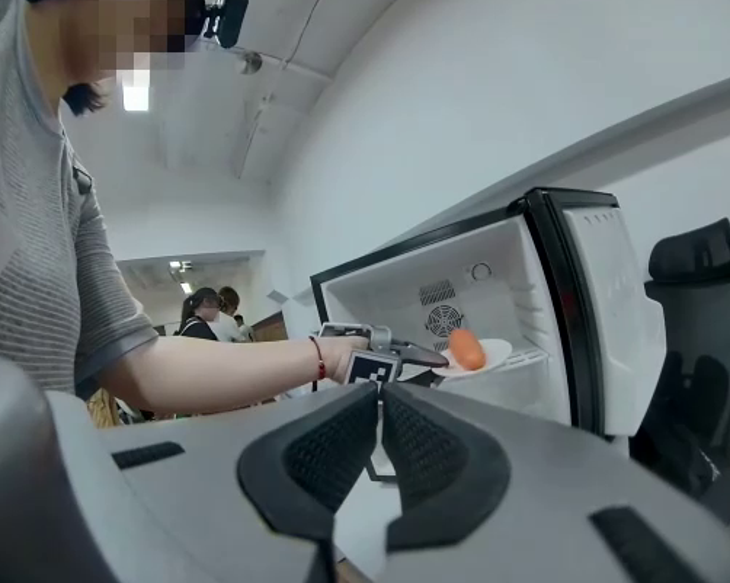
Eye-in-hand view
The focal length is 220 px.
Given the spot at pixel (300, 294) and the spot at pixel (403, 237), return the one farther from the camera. the spot at pixel (300, 294)
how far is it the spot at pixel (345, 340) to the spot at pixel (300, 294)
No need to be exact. 220 cm
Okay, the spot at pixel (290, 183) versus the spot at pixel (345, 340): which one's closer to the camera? the spot at pixel (345, 340)
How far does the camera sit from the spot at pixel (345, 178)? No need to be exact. 146 cm
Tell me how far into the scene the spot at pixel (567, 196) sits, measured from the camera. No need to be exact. 23 cm
